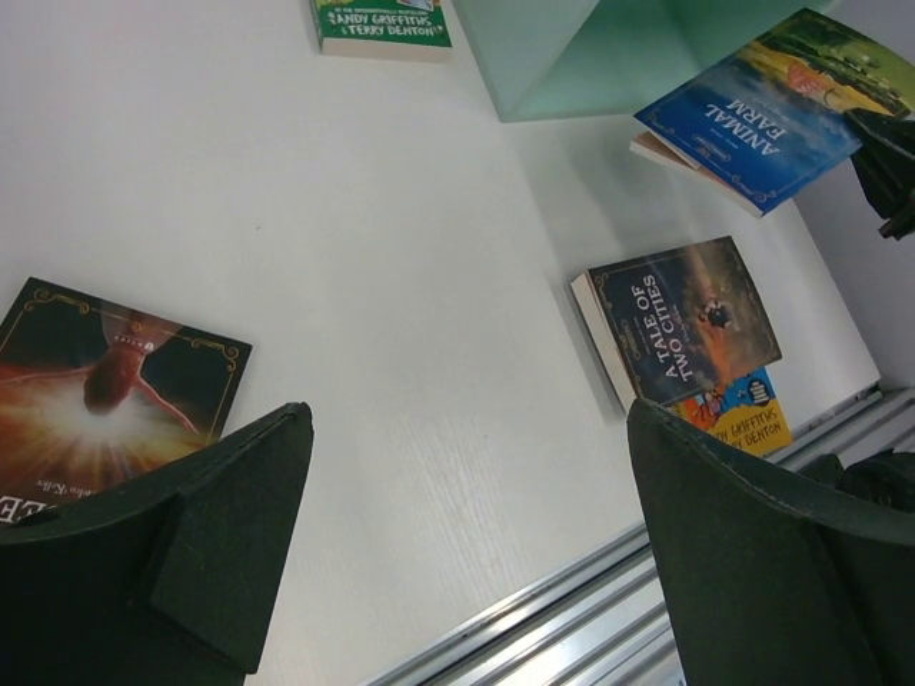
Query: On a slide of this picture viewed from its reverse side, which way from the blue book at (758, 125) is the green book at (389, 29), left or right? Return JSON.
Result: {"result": "right"}
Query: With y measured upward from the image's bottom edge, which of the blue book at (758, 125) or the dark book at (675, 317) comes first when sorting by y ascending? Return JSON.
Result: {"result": "the dark book"}
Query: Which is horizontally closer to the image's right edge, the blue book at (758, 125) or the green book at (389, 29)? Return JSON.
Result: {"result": "the blue book"}
